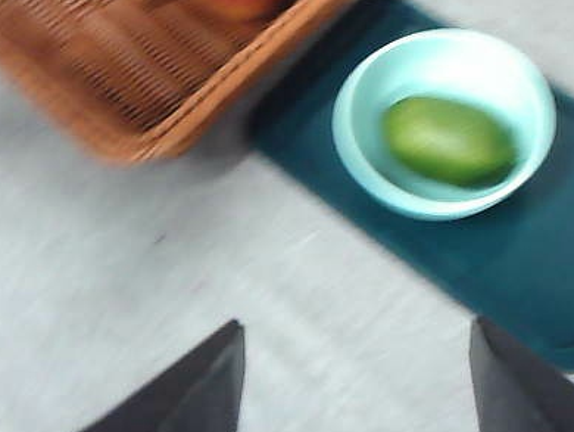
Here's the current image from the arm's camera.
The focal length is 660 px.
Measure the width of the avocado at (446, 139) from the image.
47 millimeters

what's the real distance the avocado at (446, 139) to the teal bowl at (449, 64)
62 millimeters

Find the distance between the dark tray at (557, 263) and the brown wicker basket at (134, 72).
318 millimeters

